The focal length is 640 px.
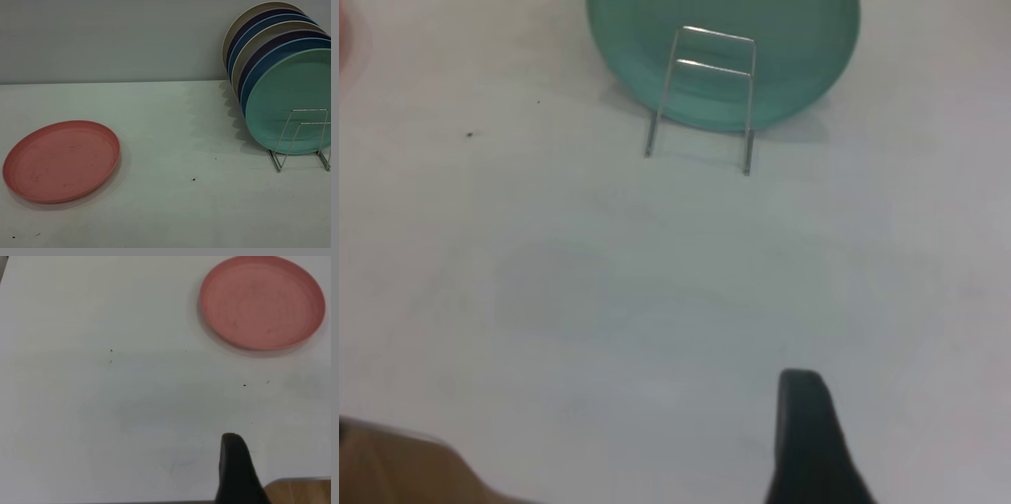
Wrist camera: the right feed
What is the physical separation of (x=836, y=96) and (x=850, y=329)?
23.6 centimetres

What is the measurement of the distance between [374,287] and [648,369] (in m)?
0.204

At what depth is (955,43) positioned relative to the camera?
640mm

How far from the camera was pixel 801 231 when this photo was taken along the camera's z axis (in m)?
0.510

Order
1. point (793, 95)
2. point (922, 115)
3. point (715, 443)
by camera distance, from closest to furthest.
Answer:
point (715, 443) < point (793, 95) < point (922, 115)

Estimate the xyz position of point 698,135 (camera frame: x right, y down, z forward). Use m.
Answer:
(0.025, -0.106, 0.555)

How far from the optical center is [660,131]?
0.555 m

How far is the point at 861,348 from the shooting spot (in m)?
0.461

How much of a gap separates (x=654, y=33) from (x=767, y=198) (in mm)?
161

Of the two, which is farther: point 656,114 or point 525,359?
point 656,114

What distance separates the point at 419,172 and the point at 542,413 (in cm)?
22.6

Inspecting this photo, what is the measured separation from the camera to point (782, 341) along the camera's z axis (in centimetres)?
45.9

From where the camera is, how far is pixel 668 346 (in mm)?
451

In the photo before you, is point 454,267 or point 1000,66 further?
point 1000,66

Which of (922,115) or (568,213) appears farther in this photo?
(922,115)

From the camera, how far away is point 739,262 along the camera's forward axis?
491mm

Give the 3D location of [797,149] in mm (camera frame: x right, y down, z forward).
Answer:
(111, -94, 555)

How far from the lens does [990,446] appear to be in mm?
430

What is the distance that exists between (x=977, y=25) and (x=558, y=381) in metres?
0.552

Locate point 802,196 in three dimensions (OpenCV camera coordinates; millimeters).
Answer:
(110, -51, 530)

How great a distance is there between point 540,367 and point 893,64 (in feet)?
1.437

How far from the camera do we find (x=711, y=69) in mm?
532

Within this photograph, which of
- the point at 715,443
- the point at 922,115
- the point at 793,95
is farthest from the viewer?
the point at 922,115
